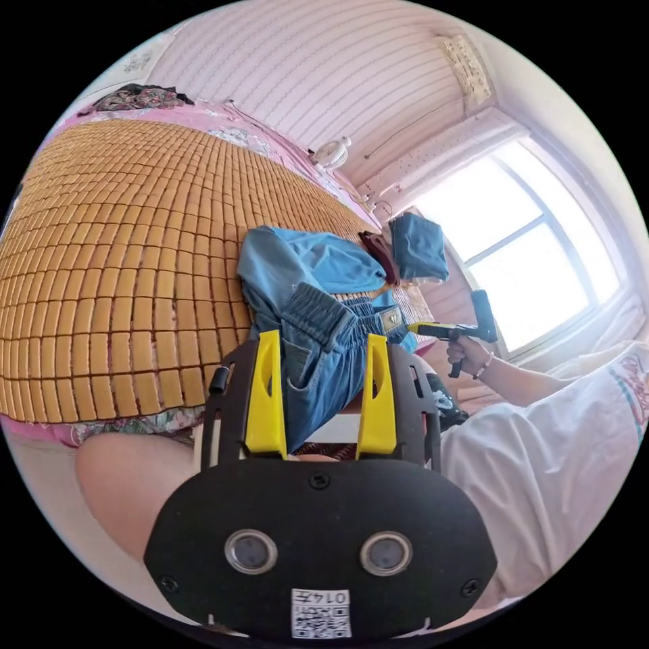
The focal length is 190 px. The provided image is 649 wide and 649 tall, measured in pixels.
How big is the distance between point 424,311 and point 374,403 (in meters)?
1.33

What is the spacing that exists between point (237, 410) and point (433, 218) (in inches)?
103.45

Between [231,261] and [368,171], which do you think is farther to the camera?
[368,171]

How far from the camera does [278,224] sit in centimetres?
46.4

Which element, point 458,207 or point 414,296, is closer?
point 414,296

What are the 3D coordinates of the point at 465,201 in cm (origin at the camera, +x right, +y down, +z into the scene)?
(164.2, -153.0, 155.7)

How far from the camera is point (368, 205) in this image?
150.8 cm

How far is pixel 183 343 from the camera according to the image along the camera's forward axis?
0.20 meters

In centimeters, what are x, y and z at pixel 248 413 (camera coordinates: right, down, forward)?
(-3.2, 3.3, 6.9)

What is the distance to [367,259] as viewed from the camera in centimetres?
70.8

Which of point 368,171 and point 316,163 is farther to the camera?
point 368,171

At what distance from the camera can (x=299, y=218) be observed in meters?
0.56

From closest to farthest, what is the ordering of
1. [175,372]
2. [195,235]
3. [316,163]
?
[175,372] < [195,235] < [316,163]

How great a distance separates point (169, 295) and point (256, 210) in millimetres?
339

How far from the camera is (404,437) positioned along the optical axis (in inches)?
2.45

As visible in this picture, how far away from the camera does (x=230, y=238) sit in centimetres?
31.5

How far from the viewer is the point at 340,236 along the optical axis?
738 mm

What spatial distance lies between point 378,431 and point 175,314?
10.22 inches

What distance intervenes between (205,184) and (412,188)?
89.31 inches

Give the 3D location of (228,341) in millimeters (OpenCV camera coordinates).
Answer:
(-134, 15, 240)

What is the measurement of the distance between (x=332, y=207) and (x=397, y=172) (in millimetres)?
1922

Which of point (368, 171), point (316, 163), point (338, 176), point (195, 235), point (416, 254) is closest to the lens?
point (195, 235)

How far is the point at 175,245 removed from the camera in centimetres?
22.6
